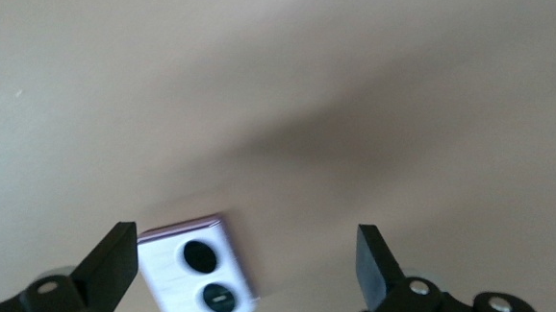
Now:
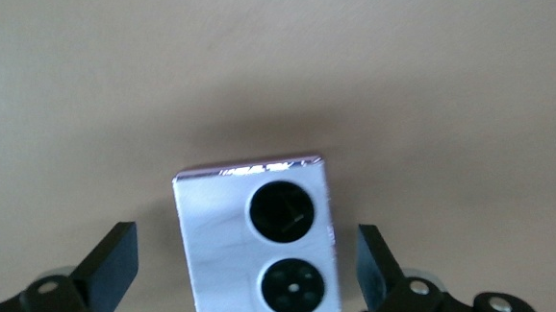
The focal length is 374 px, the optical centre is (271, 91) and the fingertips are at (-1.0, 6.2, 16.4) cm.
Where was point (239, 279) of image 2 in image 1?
[185, 297]
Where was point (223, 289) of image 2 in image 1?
[178, 303]
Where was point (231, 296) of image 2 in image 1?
[184, 306]
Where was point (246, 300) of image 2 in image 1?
[193, 307]
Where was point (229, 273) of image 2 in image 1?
[179, 294]
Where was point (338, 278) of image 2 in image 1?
[244, 291]
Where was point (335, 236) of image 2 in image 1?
[238, 266]
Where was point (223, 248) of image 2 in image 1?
[172, 280]
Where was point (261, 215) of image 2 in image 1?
[192, 257]
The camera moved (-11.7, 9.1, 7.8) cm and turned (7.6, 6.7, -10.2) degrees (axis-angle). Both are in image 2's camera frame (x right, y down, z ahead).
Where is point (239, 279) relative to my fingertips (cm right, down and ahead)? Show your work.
Same point in image 1: (185, 297)
Lens distortion: small
Corrected for the turn = (185, 297) rotated by (-7.6, -6.7, 10.2) degrees = (82, 352)
Parallax in x = 82 − 239 = -157 px
Pixels from centre = 82 − 271 = -189 px
Depth = (focal length × move right − pixels from centre × move ahead) ÷ parallax = (374 × (-11.7) − (-189) × 7.8) ÷ (-157) = (-4375.8 − (-1474.2)) ÷ (-157) = -2901.6 ÷ (-157) = 18.5 cm
Right of the camera = (x − centre x) × depth ÷ focal length = (239 − 271) × 18.5 ÷ 374 = -1.6 cm
Down from the camera = (y − centre y) × depth ÷ focal length = (279 − 91) × 18.5 ÷ 374 = 9.3 cm
From the fingertips = (right, down, depth) − fingertips = (-1.6, 9.3, 18.5) − (-1.0, 6.2, 16.4) = (-0.6, 3.1, 2.1) cm
Would the fingertips close on that exact spot? no
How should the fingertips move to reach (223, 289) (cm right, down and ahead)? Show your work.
Same point in image 1: (178, 303)
Lens distortion: small
Corrected for the turn = (178, 303) rotated by (-7.6, -6.7, 10.2) degrees = (73, 358)
Parallax in x = 73 − 223 = -150 px
Pixels from centre = 73 − 271 = -198 px
Depth = (focal length × move right − pixels from centre × move ahead) ÷ parallax = (374 × (-11.7) − (-198) × 7.8) ÷ (-150) = (-4375.8 − (-1544.4)) ÷ (-150) = -2831.4 ÷ (-150) = 18.9 cm
Right of the camera = (x − centre x) × depth ÷ focal length = (223 − 271) × 18.9 ÷ 374 = -2.4 cm
Down from the camera = (y − centre y) × depth ÷ focal length = (289 − 91) × 18.9 ÷ 374 = 10.0 cm
From the fingertips = (right, down, depth) − fingertips = (-2.4, 10.0, 18.9) − (-1.0, 6.2, 16.4) = (-1.4, 3.8, 2.5) cm
Would the fingertips close on that exact spot? no
